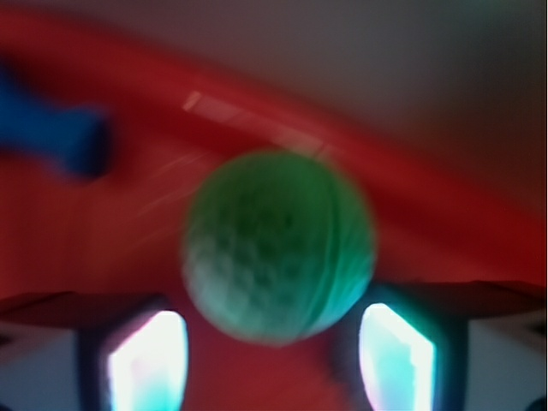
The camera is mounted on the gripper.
<question>Is the separation between the surface at (31, 174) and the camera under 4cm? Yes or no?</question>
<answer>no</answer>
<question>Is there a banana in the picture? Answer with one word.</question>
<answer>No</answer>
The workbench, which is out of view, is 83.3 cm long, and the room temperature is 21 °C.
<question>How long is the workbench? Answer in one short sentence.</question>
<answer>The workbench is 83.3 cm long.</answer>
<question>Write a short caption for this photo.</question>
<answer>A blurry green ball sits in a red tray between the two fingers of a gripper.</answer>
<question>What's the range from the camera to the surface at (153, 145)? In cm, please. Roughly is fine. Digits only.</question>
<answer>9</answer>
<question>Are the camera and the red tray located at (103, 240) less than 4cm apart? Yes or no?</question>
<answer>no</answer>
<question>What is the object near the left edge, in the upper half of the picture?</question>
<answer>It is a blurry blue object with a rounded end, only partly in view.</answer>
